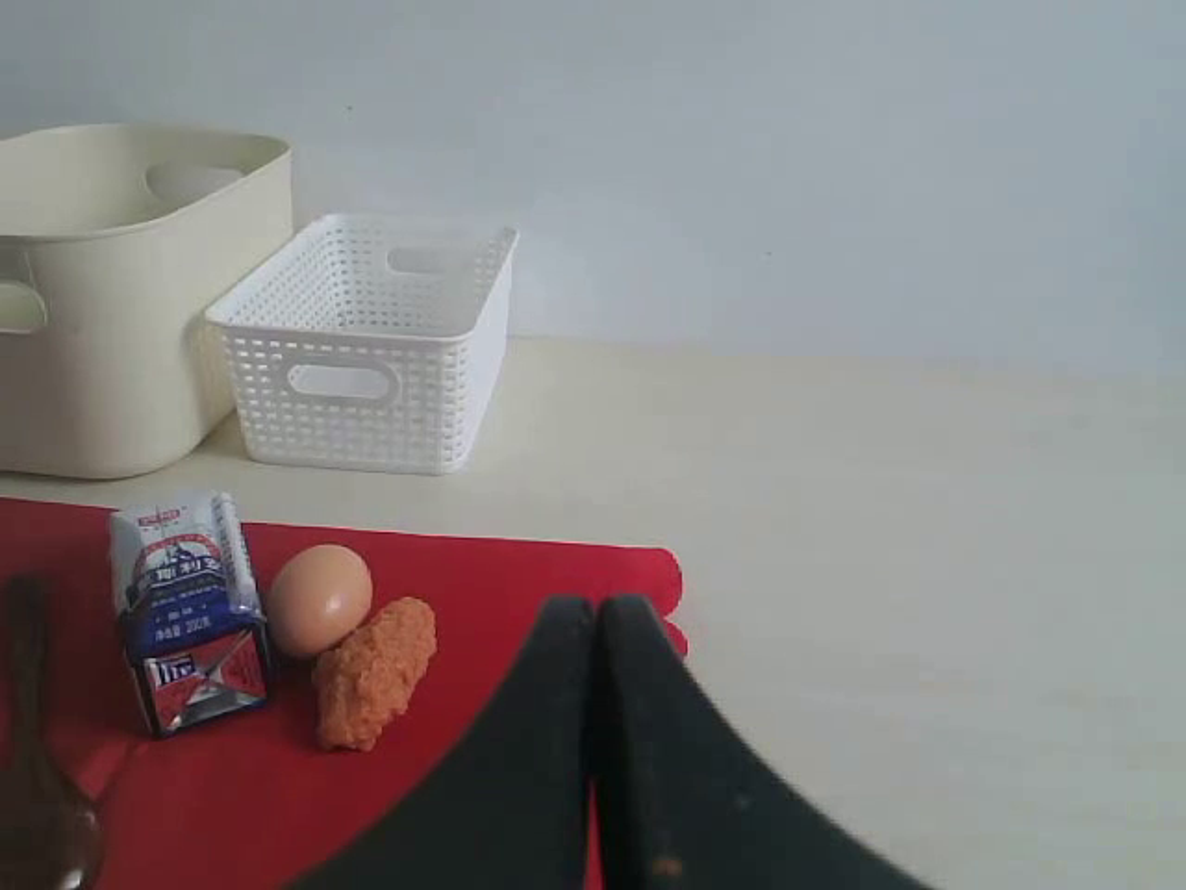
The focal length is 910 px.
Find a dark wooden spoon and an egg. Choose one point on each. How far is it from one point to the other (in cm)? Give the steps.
Dark wooden spoon: at (50, 842), depth ≈ 29.8 cm
Egg: at (319, 597), depth ≈ 37.4 cm
Gap across the image ≈ 9.0 cm
Depth gap = 37.4 − 29.8 = 7.6 cm
Total distance = √(gap across the image² + depth gap²) = √(9.0² + 7.6²) = 11.8 cm
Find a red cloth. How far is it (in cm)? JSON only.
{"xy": [228, 805], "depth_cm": 32.4}
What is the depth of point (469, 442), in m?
0.54
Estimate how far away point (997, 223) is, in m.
0.64
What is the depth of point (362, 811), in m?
0.32
